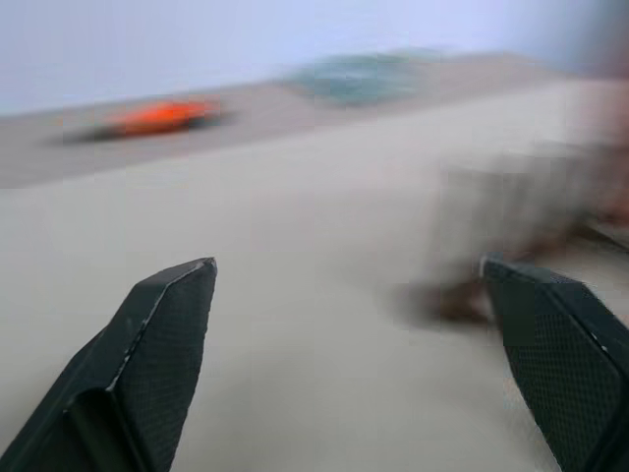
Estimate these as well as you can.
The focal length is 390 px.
I want to know how far pixel (x=551, y=374) is from the camera.
a. 7.3cm
b. 11.8cm
Answer: a. 7.3cm
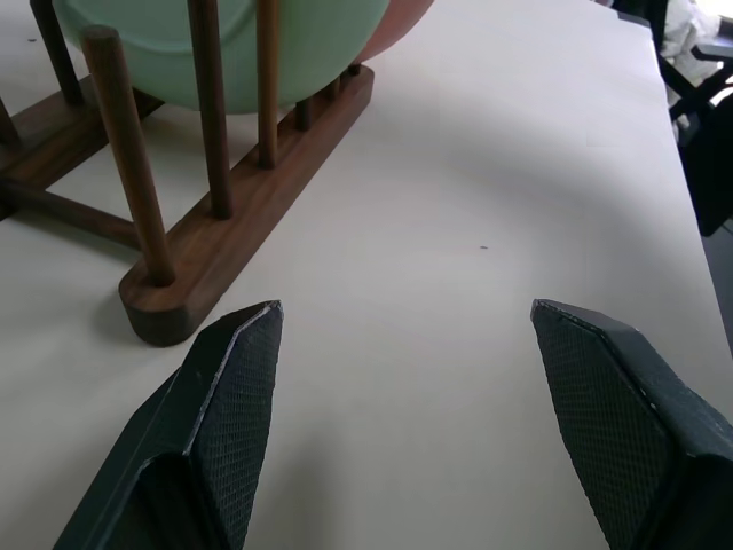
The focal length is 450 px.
I want to know how far pixel (x=558, y=315) is from the camera.
a. 9.1cm
b. 25.8cm
c. 15.3cm
d. 5.4cm
Answer: a. 9.1cm
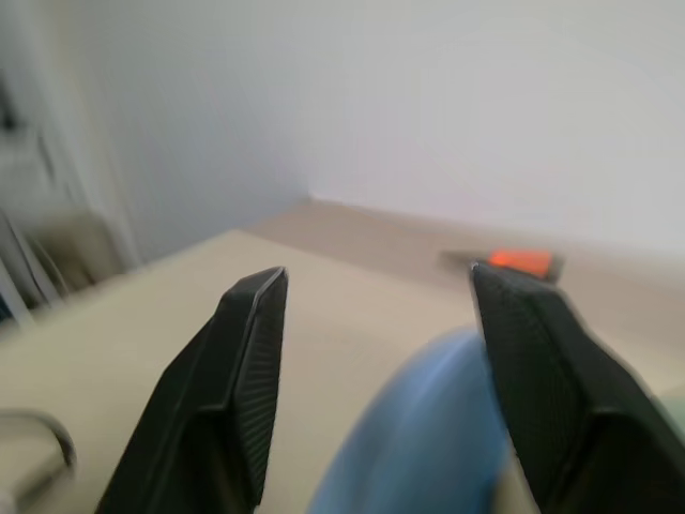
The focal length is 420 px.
I want to know how far pixel (x=248, y=307) is from the camera.
a. 3.6cm
b. 1.8cm
c. 7.2cm
Answer: c. 7.2cm
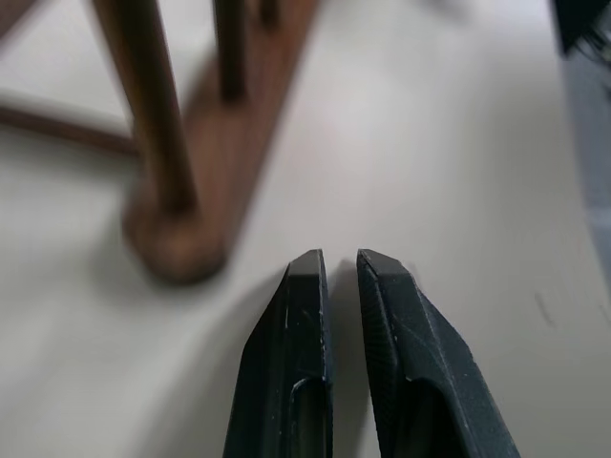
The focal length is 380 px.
I want to know how far pixel (x=307, y=62) is from the camera.
a. 7.6cm
b. 14.7cm
Answer: b. 14.7cm
